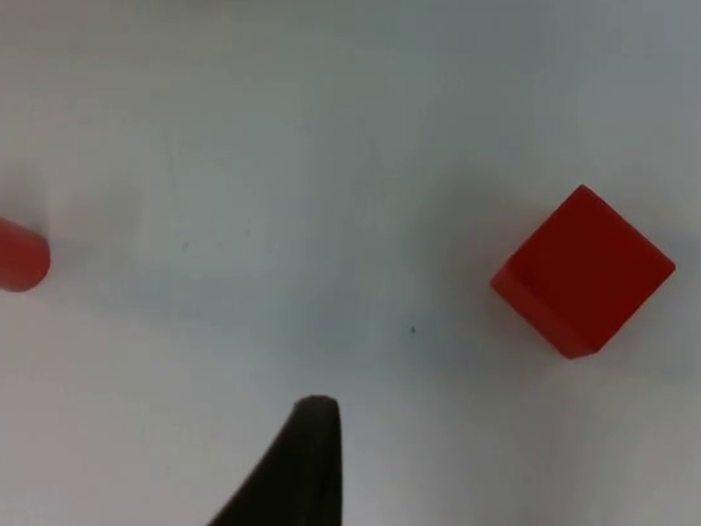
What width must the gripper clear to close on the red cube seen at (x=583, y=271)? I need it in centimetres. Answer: 6.1 cm.
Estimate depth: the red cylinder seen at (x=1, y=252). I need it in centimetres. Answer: 32.5 cm.
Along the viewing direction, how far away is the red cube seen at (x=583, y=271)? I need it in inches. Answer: 12.2 in.
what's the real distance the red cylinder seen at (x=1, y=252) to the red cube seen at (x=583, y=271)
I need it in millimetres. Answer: 237 mm.
